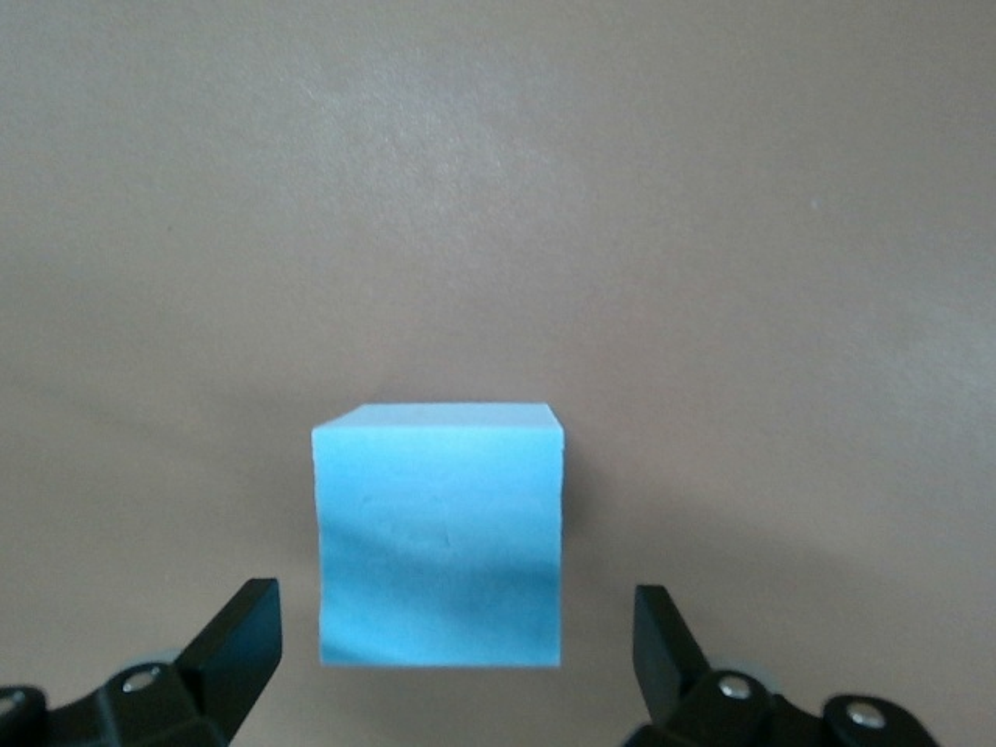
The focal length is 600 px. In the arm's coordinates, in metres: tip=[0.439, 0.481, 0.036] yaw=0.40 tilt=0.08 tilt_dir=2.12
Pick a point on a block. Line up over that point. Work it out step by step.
Block: pixel (438, 533)
Going straight down, the gripper lands at: (462, 595)
Offset right in the picture ~ -0.005 m
Offset up in the picture ~ 0.023 m
Picture right, in the arm's axes = (cos(yaw), sin(yaw)) = (cos(0.40), sin(0.40)) = (0.921, 0.389)
Picture up, in the arm's axes = (-sin(yaw), cos(yaw)) = (-0.389, 0.921)
Move = offset right * picture right + offset up * picture up = -0.005 * (0.921, 0.389) + 0.023 * (-0.389, 0.921) = (-0.014, 0.019) m
New position = tip + move = (0.439, 0.481) + (-0.014, 0.019) = (0.425, 0.500) m
Distance to move = sqrt((-0.014)**2 + 0.019**2) = 0.024 m
Lined up before the move (within 0.02 m)? 0.024 >= 0.02, so no
